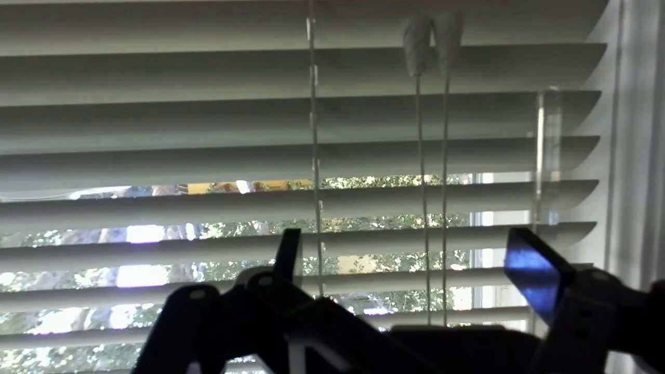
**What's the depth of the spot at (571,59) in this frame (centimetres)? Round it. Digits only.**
17

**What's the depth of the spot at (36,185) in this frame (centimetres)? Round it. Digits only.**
17

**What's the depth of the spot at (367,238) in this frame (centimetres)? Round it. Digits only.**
18

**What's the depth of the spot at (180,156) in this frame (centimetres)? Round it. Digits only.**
17

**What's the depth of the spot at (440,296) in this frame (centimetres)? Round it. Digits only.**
19

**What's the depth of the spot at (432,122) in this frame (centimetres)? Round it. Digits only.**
17

